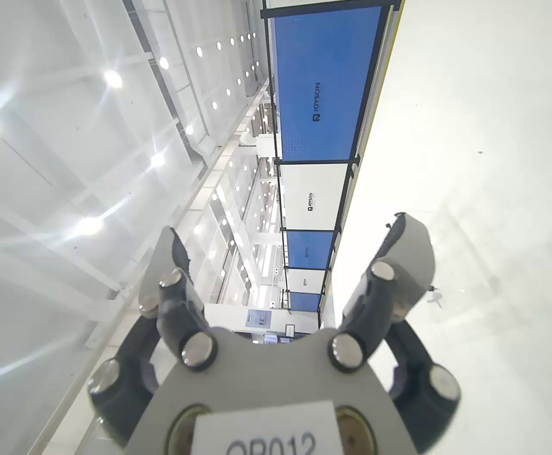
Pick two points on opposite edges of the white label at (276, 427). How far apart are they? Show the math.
Actual size ~ 3.3 cm
Edge pixels: (195, 427), (337, 427)
Apparent size = 337 - 195 = 142 px
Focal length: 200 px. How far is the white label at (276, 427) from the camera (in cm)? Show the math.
Depth = focal length * actual size / apparent size = 200 * 3.3 / 142 = 4.6 cm
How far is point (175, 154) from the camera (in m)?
3.908
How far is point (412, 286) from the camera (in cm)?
7.8
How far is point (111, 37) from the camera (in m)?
2.675
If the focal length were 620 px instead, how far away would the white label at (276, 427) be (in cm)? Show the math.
Depth = focal length * actual size / apparent size = 620 * 3.3 / 142 = 14.4 cm
